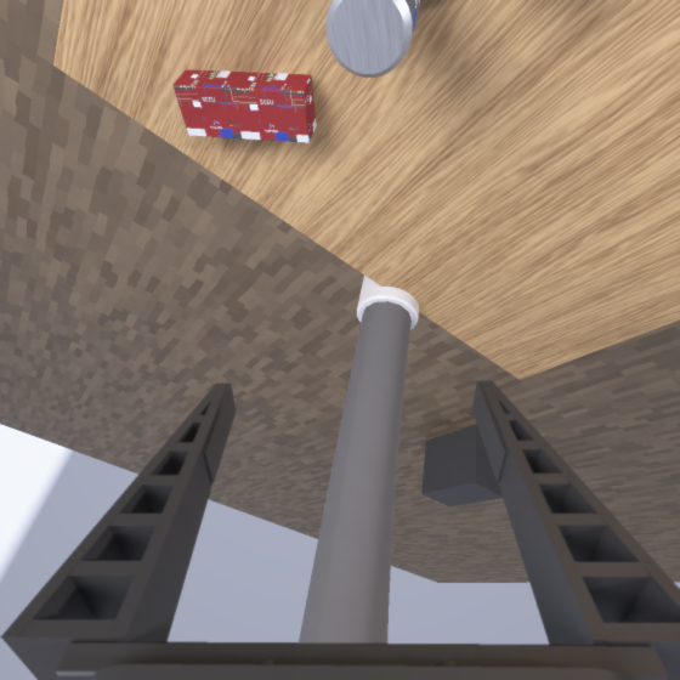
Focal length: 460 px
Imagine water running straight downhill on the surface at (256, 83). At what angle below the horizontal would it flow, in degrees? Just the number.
89
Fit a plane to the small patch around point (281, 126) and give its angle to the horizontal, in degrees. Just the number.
0
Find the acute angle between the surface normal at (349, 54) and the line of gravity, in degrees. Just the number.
0
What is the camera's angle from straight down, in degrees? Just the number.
55
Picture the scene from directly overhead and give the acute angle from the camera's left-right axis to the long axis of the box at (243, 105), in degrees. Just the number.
3
